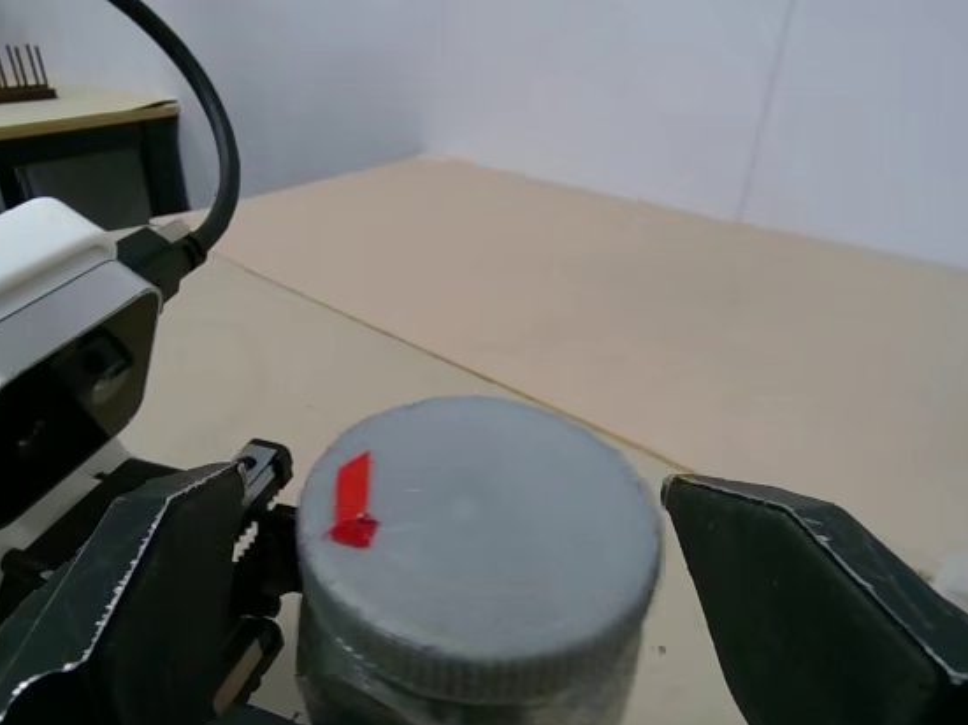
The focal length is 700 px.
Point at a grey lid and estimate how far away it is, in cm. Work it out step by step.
Pixel: (501, 583)
Opposite edges: (301, 549), (659, 549)
Span in the image = 659 - 301 = 358 px
Physical span ~ 4.7 cm
Depth = focal length * physical span / span in the image = 700 * 4.7 / 358 = 9.2 cm
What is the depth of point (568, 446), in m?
0.105
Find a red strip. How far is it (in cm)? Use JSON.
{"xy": [355, 527], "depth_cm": 9.4}
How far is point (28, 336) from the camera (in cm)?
11.1
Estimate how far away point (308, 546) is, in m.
0.093
